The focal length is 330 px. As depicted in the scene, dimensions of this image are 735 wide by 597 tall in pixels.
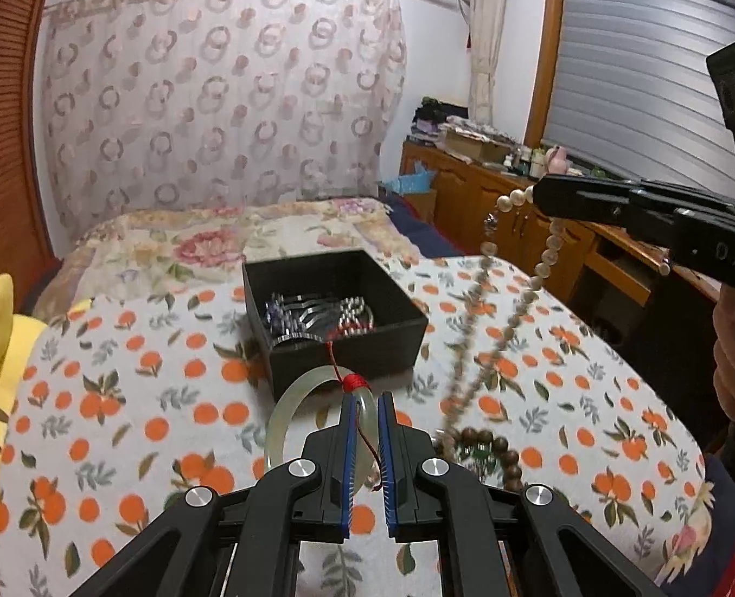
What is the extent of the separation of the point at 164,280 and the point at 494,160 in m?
1.724

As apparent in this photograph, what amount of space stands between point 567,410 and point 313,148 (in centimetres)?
209.3

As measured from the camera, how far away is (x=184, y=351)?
27.1 centimetres

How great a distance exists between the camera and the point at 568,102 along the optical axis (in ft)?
4.796

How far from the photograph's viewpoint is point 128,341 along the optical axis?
26.7 centimetres

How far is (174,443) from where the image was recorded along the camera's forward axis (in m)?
0.195

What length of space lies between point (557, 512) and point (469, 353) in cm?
27.4

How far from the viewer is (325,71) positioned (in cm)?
170.9

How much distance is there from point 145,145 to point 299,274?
189.8 centimetres

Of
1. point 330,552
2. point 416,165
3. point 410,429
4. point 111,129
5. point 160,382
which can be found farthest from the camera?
point 416,165

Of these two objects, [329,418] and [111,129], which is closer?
[329,418]

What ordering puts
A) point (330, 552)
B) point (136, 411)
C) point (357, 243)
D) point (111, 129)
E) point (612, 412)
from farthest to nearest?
point (111, 129) → point (357, 243) → point (612, 412) → point (136, 411) → point (330, 552)

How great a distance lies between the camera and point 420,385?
279 mm

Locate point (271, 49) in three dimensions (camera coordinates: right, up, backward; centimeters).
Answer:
(-55.9, 148.3, -150.3)

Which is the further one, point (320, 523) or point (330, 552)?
point (330, 552)

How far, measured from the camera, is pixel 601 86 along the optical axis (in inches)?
48.21

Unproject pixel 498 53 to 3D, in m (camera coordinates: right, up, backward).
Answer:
(0.875, 1.677, -1.677)

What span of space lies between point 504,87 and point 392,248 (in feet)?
5.280

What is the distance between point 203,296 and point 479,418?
0.309 metres

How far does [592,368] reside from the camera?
1.069ft

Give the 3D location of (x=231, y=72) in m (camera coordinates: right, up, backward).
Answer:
(-0.779, 1.328, -1.495)

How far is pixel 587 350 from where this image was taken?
1.169ft
